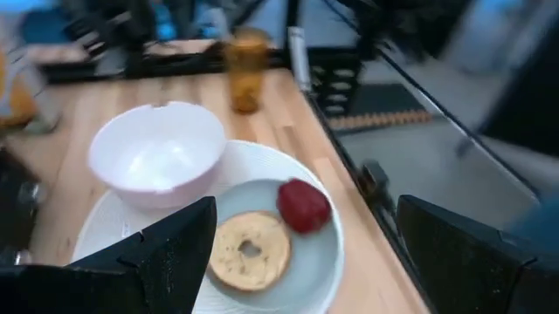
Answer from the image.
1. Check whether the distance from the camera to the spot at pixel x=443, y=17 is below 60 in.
no
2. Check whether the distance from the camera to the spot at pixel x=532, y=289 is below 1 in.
no
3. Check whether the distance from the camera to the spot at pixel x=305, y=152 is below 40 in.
yes
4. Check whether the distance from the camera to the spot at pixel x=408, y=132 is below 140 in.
yes
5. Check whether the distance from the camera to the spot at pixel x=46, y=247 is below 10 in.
no
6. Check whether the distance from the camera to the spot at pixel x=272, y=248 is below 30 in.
yes
